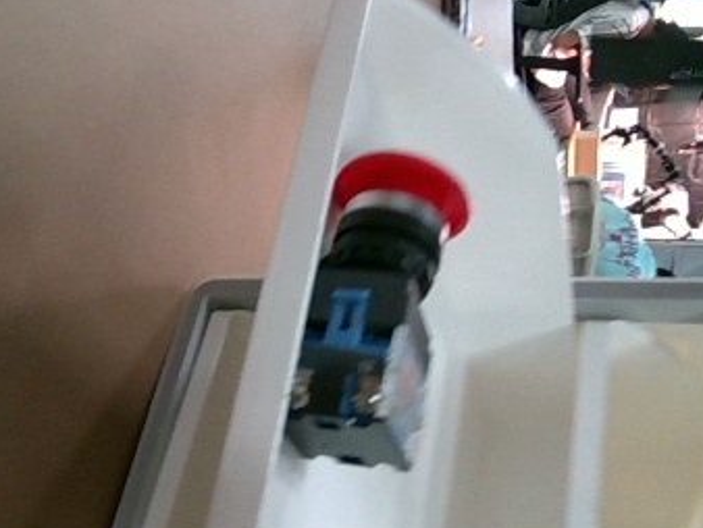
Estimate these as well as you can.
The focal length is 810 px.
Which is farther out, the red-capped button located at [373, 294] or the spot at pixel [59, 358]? the spot at pixel [59, 358]
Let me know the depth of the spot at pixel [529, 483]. approximately 13.9in
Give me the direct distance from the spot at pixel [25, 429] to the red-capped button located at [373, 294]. approximately 8.1in
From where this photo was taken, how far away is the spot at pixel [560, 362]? approximately 14.9in
